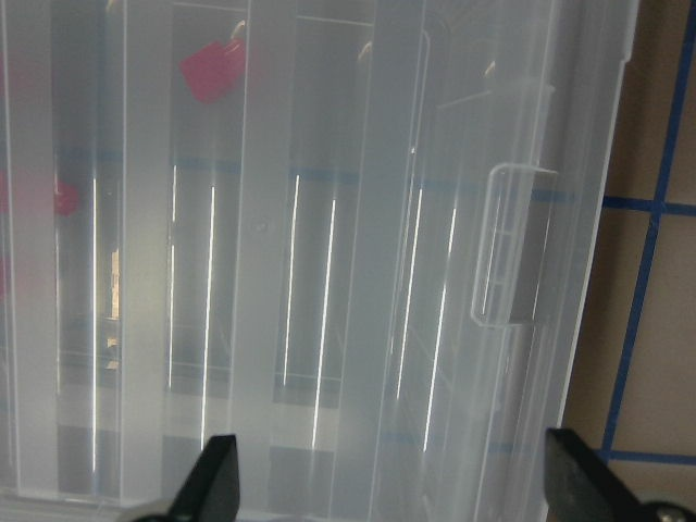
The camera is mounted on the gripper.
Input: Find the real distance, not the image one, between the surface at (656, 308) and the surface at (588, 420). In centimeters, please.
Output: 12.3 centimeters
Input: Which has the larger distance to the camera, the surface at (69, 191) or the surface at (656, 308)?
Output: the surface at (656, 308)
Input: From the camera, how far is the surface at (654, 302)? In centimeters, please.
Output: 45.8 centimeters
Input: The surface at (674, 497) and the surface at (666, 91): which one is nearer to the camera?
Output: the surface at (666, 91)
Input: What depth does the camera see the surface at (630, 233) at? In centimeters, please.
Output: 44.6 centimeters
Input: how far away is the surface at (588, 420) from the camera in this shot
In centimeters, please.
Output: 47.9 centimeters
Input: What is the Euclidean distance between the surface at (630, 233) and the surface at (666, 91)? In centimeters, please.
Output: 12.2 centimeters
